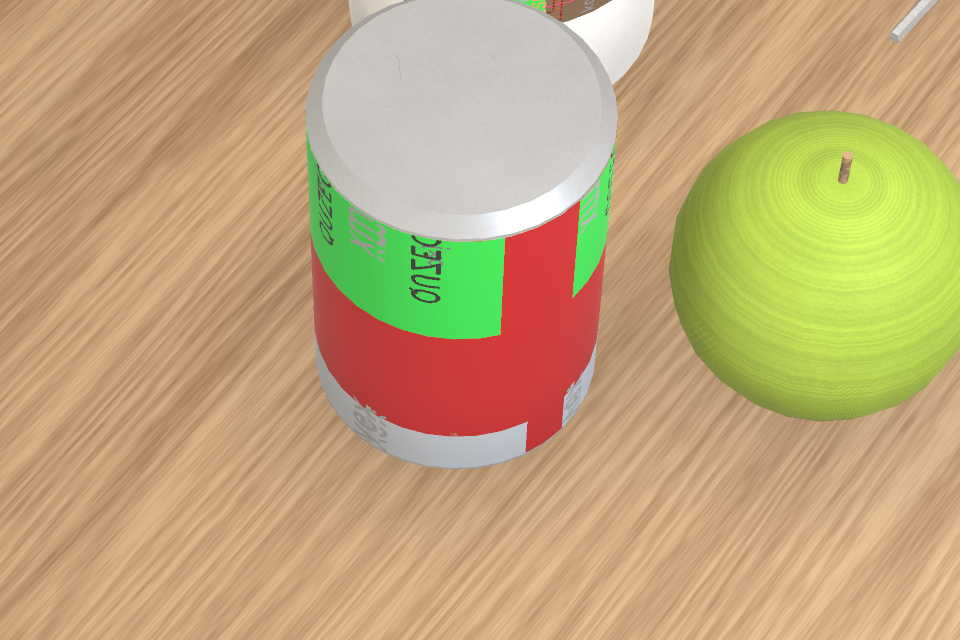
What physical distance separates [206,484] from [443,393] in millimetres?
73

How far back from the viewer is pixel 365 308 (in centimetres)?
73.2

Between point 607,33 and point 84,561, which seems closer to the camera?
point 84,561

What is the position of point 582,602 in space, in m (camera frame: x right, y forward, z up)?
(0.026, 0.763, -0.071)

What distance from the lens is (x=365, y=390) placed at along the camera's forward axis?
0.763 meters

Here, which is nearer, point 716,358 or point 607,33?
point 716,358

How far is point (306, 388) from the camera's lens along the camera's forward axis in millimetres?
798

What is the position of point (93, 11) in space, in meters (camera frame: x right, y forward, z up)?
(-0.111, 0.868, 0.089)

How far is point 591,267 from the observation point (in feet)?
2.420

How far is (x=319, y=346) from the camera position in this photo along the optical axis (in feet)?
2.552

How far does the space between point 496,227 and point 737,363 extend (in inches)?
3.67

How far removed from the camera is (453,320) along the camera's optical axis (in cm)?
72.3

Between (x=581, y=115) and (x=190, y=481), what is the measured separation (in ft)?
0.494

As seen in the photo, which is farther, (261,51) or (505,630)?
(261,51)

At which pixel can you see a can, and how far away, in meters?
(458, 227), 0.695 meters

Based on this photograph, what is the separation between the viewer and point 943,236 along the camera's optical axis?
749 millimetres

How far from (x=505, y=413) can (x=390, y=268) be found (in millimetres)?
67

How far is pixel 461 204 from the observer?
69.6cm
